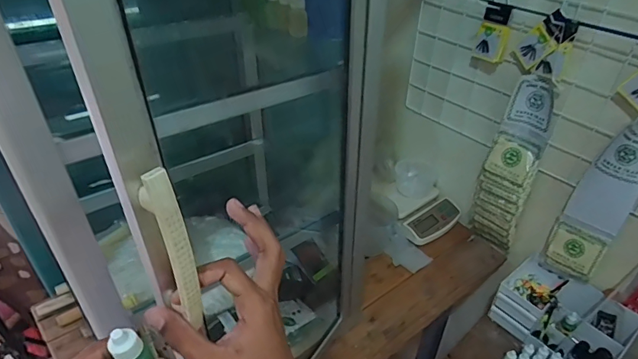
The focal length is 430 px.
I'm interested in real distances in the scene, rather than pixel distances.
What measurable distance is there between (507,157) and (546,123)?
0.294 ft

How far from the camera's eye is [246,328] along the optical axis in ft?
1.027

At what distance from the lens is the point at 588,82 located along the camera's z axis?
2.204ft

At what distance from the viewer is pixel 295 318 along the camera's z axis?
2.215 feet

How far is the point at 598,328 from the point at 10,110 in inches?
36.41

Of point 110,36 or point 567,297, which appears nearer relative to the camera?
point 110,36

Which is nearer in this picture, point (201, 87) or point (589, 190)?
point (589, 190)

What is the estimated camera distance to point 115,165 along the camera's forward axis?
0.254 meters

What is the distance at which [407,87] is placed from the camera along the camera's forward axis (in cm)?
95.5

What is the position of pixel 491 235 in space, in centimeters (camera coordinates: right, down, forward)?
(37.7, 12.2, 90.2)

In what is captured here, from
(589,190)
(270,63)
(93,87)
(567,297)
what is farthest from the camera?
(567,297)

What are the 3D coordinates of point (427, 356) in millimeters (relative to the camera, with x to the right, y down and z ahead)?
(260, 424, 988)

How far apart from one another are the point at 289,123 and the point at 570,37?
54.1 cm

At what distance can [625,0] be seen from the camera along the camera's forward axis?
59.3 centimetres

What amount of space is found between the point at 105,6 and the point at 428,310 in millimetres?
727

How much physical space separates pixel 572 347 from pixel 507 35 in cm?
57.3

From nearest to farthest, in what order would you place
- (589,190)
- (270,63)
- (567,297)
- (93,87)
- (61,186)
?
1. (93,87)
2. (61,186)
3. (270,63)
4. (589,190)
5. (567,297)

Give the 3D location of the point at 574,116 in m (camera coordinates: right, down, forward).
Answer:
(0.441, -0.108, 0.714)

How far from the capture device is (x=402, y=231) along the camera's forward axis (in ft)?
2.942

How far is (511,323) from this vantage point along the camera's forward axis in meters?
0.807

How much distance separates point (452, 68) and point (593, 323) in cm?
56.4

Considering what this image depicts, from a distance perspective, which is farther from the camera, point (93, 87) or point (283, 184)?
point (283, 184)

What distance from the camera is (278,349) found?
0.320 metres
